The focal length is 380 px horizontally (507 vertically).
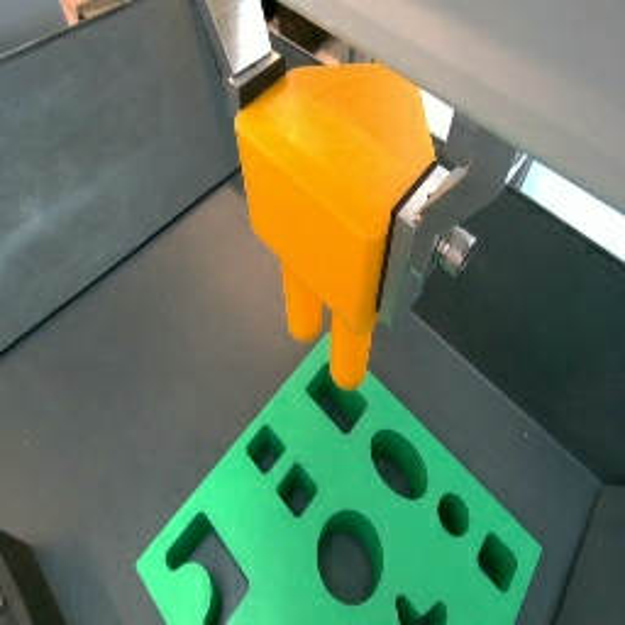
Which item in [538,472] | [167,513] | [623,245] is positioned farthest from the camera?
[623,245]

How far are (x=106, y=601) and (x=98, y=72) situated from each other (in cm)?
40.0

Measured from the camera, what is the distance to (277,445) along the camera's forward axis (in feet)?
1.16

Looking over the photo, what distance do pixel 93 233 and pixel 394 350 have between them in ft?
1.22

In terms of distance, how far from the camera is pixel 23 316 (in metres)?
0.42

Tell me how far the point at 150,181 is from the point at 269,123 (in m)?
0.41

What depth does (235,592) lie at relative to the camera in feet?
1.05

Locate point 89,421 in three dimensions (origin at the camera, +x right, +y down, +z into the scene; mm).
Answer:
(-221, 83, 386)

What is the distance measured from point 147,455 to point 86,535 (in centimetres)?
7.0

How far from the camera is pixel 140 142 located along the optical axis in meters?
0.47

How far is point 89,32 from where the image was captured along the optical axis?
0.40 m

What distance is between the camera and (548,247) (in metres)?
0.31

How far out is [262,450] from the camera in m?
0.36

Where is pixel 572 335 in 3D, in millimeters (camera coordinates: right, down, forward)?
(235, 15, 332)

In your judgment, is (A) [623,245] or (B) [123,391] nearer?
(B) [123,391]

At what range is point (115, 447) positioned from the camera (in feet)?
1.23

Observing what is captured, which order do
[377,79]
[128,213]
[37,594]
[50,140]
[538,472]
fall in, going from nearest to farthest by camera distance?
[377,79], [37,594], [538,472], [50,140], [128,213]

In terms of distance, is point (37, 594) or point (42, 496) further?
point (42, 496)

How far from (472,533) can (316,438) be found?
0.451 feet

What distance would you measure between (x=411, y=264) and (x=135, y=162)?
450 mm

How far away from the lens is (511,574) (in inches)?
11.57

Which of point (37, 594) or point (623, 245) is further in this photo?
point (623, 245)

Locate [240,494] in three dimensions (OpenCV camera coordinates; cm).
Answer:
(-5.3, 11.2, 31.1)
